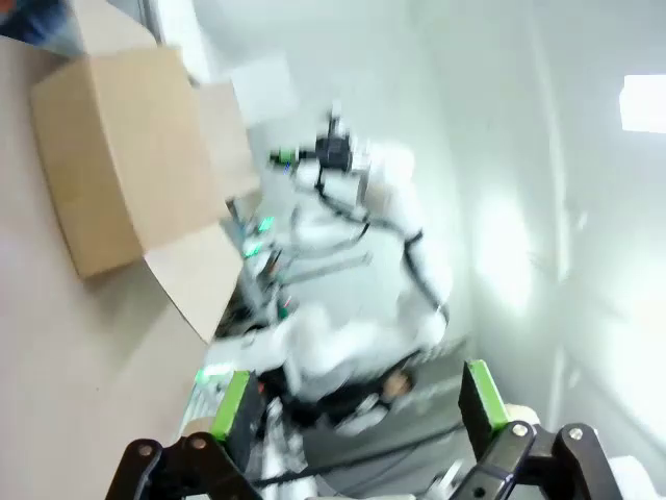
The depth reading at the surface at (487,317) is 347 cm.
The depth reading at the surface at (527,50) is 205 cm.
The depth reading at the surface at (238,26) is 272 cm.
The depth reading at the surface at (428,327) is 107 cm.
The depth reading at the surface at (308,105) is 319 cm.
